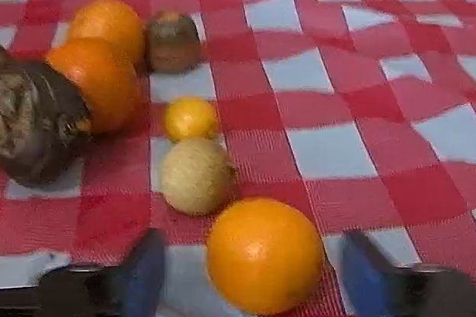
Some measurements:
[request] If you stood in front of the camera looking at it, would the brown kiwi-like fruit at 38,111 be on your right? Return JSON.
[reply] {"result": "yes"}
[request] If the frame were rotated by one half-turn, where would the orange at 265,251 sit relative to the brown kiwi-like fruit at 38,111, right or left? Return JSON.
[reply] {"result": "left"}
